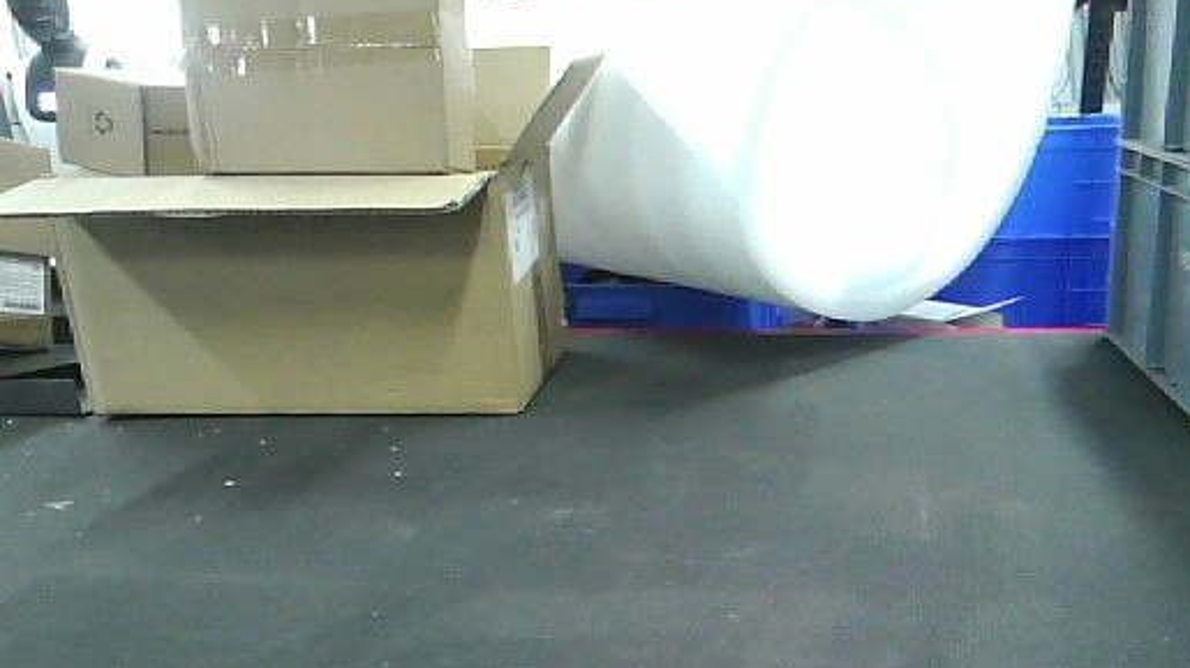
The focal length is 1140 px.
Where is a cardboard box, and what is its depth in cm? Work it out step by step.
Position in the image: (326, 42)
Endpoints: (186, 55), (467, 55)
Size in pixels = 467 - 186 = 281 px
Physical size ≈ 24.9 cm
Distance = focal length × physical size / size in pixels = 1140 × 24.9 / 281 = 101.0 cm
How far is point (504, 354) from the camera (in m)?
1.133
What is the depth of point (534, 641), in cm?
71.4
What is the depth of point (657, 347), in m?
1.373
